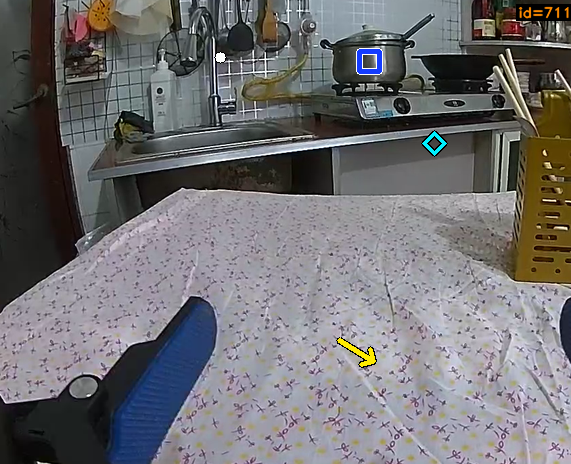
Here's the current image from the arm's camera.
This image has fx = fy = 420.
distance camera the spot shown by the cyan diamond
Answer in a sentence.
The depth is 124 centimeters.
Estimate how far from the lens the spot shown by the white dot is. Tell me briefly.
136 centimeters, roughly.
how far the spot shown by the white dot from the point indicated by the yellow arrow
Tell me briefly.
About 133 centimeters apart.
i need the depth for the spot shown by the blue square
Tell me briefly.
Approximately 123 centimeters.
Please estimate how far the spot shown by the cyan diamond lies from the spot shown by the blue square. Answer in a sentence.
My estimate is 34 centimeters.
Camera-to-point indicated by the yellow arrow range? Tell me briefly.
Depth: 26 centimeters.
